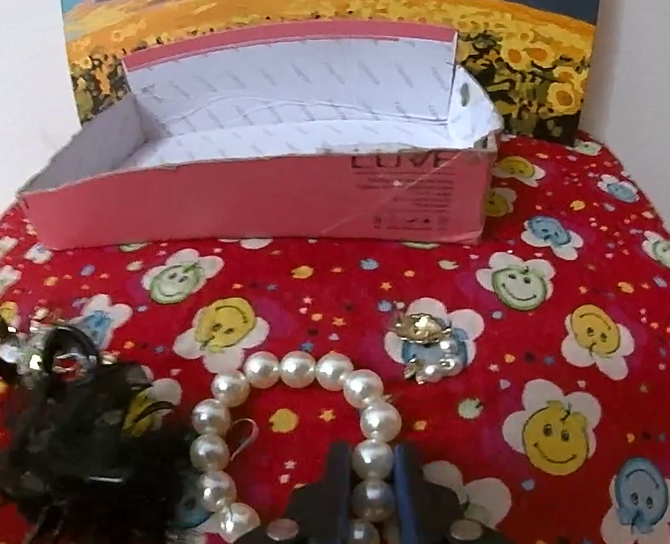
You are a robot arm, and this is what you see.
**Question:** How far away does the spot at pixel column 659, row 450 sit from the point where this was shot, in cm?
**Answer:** Depth: 10.5 cm.

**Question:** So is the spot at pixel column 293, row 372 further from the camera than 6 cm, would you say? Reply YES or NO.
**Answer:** YES

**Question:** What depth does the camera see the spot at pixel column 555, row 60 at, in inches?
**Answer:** The spot at pixel column 555, row 60 sits about 10.4 in away.

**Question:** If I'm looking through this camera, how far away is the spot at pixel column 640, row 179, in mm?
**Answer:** 340 mm from the camera.

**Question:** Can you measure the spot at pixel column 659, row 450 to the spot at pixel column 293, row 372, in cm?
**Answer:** Roughly 14.4 cm.

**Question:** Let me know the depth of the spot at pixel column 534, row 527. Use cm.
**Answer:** Maybe 9.5 cm.

